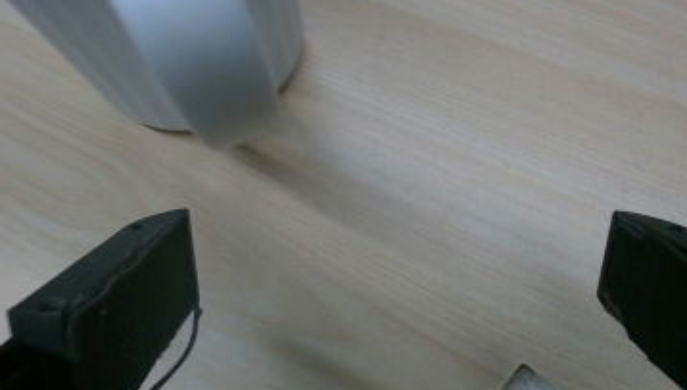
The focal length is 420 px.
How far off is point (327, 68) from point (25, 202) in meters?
0.121

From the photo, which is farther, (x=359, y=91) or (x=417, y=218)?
(x=359, y=91)

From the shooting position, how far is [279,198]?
147 mm

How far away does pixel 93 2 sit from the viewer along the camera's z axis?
0.104m

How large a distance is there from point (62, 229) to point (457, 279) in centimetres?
13.6

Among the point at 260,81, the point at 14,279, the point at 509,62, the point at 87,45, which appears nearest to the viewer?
the point at 260,81

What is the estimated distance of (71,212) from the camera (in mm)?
151

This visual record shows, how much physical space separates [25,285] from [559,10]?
0.745ft

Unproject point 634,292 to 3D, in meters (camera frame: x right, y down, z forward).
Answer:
(0.054, 0.018, 0.075)

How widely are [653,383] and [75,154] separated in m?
0.206

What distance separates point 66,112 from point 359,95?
0.383 feet

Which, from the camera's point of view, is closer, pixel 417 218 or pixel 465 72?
pixel 417 218

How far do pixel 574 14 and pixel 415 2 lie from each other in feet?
0.222

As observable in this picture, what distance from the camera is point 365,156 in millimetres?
152

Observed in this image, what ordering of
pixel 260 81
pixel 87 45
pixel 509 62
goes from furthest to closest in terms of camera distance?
1. pixel 509 62
2. pixel 87 45
3. pixel 260 81

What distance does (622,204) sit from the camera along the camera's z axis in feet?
0.449

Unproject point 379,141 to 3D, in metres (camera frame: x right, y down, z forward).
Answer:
(0.013, -0.020, 0.154)

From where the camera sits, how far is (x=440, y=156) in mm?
149

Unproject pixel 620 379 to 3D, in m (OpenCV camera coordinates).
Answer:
(0.080, 0.053, 0.116)

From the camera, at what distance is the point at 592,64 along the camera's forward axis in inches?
6.34

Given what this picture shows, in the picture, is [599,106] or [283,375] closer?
[283,375]

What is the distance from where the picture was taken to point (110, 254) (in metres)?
0.068

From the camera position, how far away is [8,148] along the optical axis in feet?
0.537
